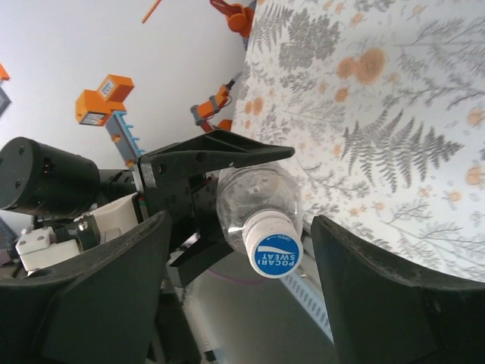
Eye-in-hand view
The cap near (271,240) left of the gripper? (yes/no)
No

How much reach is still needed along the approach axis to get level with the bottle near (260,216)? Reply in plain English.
The gripper's remaining advance to be level with the bottle near (260,216) is 1.5 cm.

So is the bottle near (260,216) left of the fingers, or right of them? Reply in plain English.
The side of the gripper that the bottle near (260,216) is on is the right.

